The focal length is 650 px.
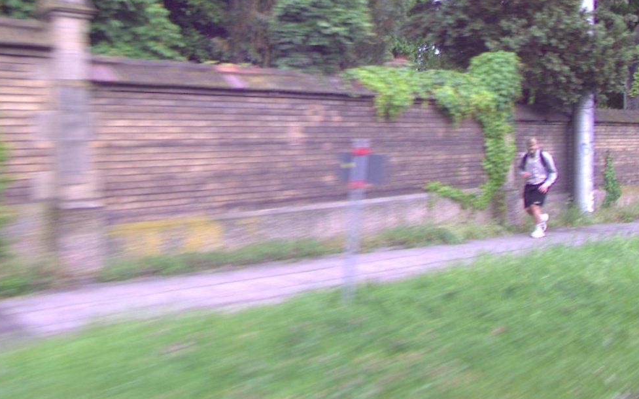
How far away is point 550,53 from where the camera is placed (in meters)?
12.8

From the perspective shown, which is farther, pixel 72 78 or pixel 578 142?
pixel 578 142

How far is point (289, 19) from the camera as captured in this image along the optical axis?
9.40 m

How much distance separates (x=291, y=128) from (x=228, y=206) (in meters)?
1.47

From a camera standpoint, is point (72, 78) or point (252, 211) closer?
point (72, 78)

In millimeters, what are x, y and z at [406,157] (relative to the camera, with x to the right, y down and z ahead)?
(1399, -672, 10929)

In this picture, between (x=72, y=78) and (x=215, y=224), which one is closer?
(x=72, y=78)

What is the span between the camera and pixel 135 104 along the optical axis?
7257mm

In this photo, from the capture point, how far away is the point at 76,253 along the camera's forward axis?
649cm

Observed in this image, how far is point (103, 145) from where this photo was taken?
697 cm

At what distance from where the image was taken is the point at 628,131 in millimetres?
17409

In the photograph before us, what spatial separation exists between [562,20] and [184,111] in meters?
8.18

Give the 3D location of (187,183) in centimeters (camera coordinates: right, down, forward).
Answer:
(-163, -19, 785)

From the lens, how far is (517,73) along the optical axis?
41.8 ft

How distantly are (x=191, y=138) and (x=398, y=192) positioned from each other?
4158 mm

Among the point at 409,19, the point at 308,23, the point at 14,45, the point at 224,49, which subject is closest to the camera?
the point at 14,45

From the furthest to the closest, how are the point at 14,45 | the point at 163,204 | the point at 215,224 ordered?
the point at 215,224
the point at 163,204
the point at 14,45

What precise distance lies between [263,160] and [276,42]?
2.04 m

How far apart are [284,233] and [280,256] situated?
0.58 m

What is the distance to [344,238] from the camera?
948 cm

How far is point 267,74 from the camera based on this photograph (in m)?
8.81

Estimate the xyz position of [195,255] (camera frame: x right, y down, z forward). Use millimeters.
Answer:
(-1439, 629, 7465)

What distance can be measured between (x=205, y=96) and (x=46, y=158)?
7.29ft
